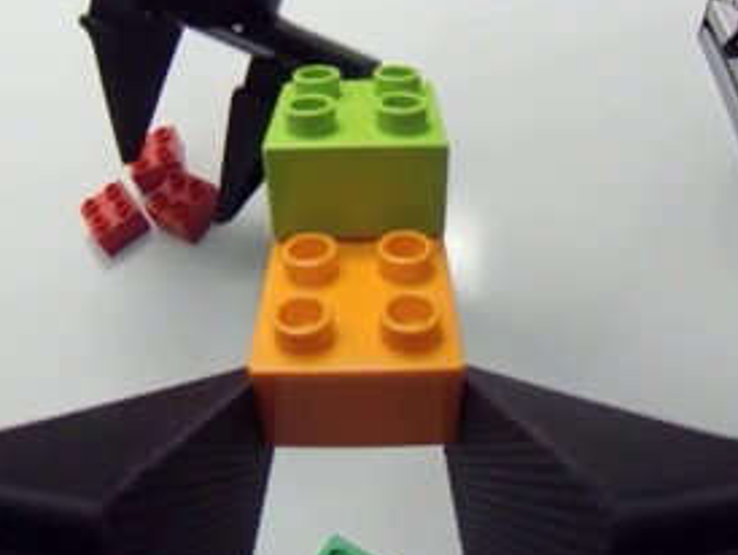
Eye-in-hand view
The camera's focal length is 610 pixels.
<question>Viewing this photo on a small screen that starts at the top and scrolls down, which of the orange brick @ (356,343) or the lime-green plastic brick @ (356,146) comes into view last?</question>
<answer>The orange brick.</answer>
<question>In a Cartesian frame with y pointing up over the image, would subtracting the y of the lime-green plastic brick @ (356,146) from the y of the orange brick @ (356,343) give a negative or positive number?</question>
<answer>Negative.</answer>
